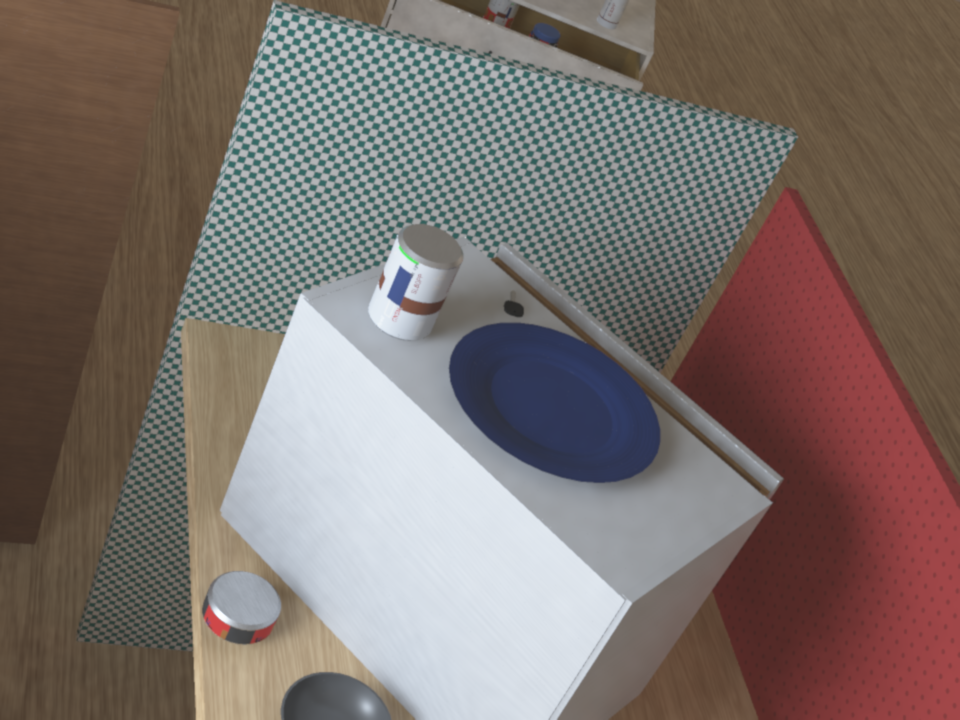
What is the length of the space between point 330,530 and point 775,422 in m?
0.685

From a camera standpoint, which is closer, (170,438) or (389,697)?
(389,697)

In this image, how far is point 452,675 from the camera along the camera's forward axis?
5.430 ft

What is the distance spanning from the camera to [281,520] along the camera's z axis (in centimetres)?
177.0

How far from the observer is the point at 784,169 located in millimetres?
4832

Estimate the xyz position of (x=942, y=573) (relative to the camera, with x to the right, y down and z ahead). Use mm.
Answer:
(522, 241, 1706)

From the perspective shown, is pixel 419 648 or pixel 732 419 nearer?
pixel 419 648

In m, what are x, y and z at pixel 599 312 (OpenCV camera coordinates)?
(0.175, -0.070, 2.219)

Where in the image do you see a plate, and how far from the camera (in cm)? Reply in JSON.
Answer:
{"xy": [554, 402], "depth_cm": 165.1}

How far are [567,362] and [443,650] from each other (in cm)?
34.9

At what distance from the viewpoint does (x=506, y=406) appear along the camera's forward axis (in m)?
1.616

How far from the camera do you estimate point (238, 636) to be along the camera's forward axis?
169.1cm

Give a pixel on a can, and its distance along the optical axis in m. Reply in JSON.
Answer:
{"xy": [415, 282], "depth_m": 1.590}

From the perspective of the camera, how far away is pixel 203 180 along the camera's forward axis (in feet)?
11.926

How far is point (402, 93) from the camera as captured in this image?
1.909m

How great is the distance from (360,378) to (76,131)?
0.725 meters

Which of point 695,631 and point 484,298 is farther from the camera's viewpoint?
point 695,631

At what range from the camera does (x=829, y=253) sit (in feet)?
6.700

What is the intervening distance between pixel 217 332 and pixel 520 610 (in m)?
0.734
